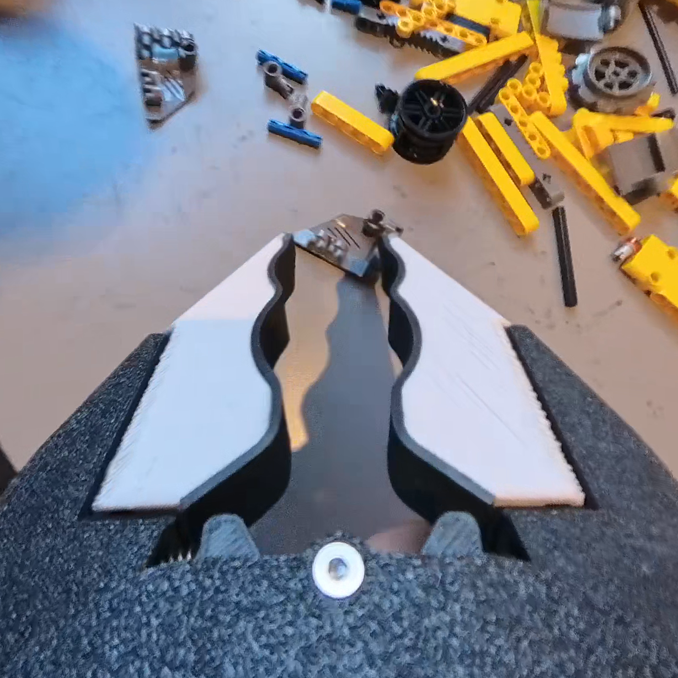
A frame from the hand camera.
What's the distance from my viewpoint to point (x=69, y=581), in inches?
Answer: Around 2.3 inches.
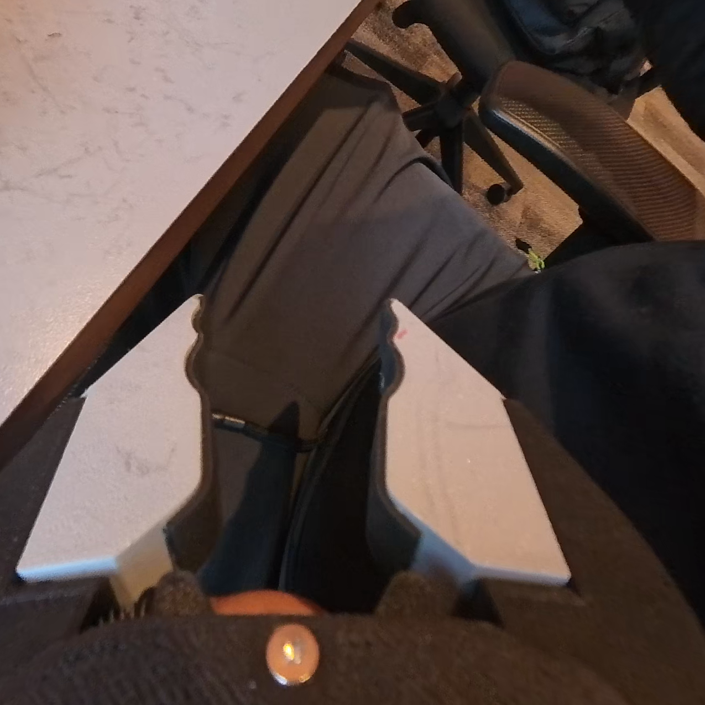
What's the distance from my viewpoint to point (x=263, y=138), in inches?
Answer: Around 5.9 inches.
